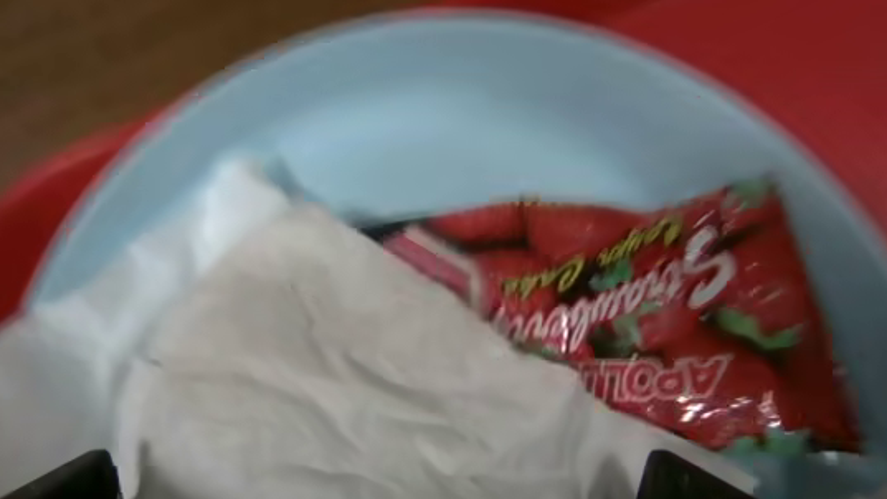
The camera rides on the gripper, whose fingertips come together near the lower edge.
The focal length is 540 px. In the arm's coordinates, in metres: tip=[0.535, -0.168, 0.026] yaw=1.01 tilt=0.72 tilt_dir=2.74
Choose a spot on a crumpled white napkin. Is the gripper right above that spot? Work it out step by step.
Crumpled white napkin: at (349, 402)
Where the gripper would land: (378, 478)
Error right in the picture ≈ -0.006 m
Error up in the picture ≈ 0.014 m
Picture right, in the arm's axes = (cos(yaw), sin(yaw)) = (cos(1.01), sin(1.01)) = (0.532, 0.847)
Picture up, in the arm's axes = (-sin(yaw), cos(yaw)) = (-0.847, 0.532)
Move = error right × picture right + error up × picture up = -0.006 × (0.532, 0.847) + 0.014 × (-0.847, 0.532) = (-0.015, 0.002) m
New position = tip + move = (0.535, -0.168) + (-0.015, 0.002) = (0.520, -0.166) m
Distance to move = √((-0.015)² + 0.002²) = 0.015 m
Lined up (within 0.02 m)? 0.015 < 0.02, so yes
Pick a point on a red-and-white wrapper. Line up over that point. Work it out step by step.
Red-and-white wrapper: at (648, 336)
Where the gripper would land: (378, 478)
Error right in the picture ≈ 0.052 m
Error up in the picture ≈ 0.027 m
Picture right, in the arm's axes = (cos(yaw), sin(yaw)) = (cos(1.01), sin(1.01)) = (0.532, 0.847)
Picture up, in the arm's axes = (-sin(yaw), cos(yaw)) = (-0.847, 0.532)
Move = error right × picture right + error up × picture up = 0.052 × (0.532, 0.847) + 0.027 × (-0.847, 0.532) = (0.005, 0.058) m
New position = tip + move = (0.535, -0.168) + (0.005, 0.058) = (0.540, -0.110) m
Distance to move = √(0.005² + 0.058²) = 0.058 m
Already lined up (within 0.02 m)? 0.058 ≥ 0.02, so no
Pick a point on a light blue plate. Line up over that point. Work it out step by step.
Light blue plate: at (517, 124)
Where the gripper would land: (378, 478)
Error right in the picture ≈ 0.030 m
Error up in the picture ≈ 0.079 m
Picture right, in the arm's axes = (cos(yaw), sin(yaw)) = (cos(1.01), sin(1.01)) = (0.532, 0.847)
Picture up, in the arm's axes = (-sin(yaw), cos(yaw)) = (-0.847, 0.532)
Move = error right × picture right + error up × picture up = 0.030 × (0.532, 0.847) + 0.079 × (-0.847, 0.532) = (-0.051, 0.067) m
New position = tip + move = (0.535, -0.168) + (-0.051, 0.067) = (0.484, -0.101) m
Distance to move = √((-0.051)² + 0.067²) = 0.084 m
Already lined up (within 0.02 m)? 0.084 ≥ 0.02, so no
